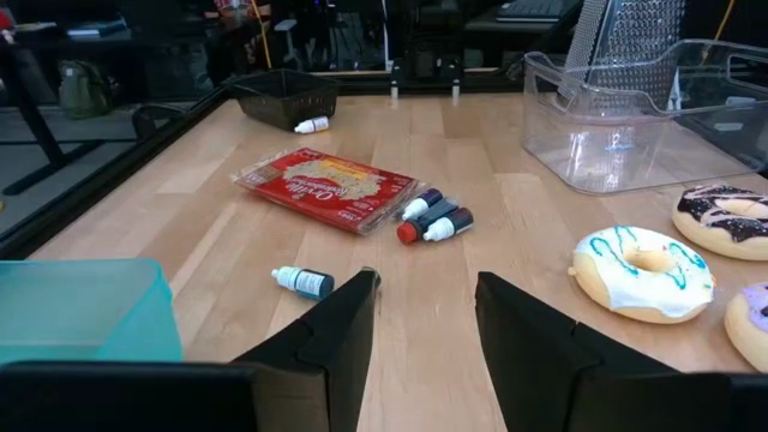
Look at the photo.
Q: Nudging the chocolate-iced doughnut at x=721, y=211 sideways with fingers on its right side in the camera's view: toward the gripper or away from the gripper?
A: Toward the gripper.
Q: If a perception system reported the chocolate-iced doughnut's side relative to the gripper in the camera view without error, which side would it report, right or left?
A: Right.
